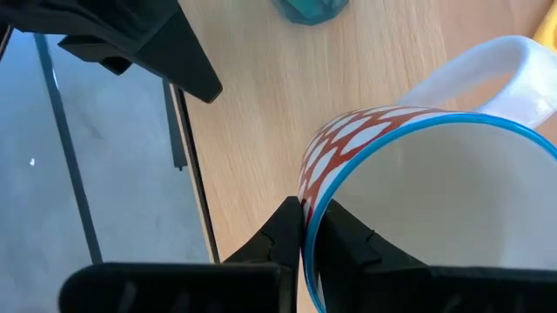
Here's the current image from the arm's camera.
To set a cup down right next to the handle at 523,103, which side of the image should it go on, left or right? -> Right.
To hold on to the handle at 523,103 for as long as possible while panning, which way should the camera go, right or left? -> Right.
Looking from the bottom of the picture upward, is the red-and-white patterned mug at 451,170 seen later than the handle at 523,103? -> No.
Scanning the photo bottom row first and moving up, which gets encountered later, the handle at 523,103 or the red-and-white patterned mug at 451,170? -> The handle.
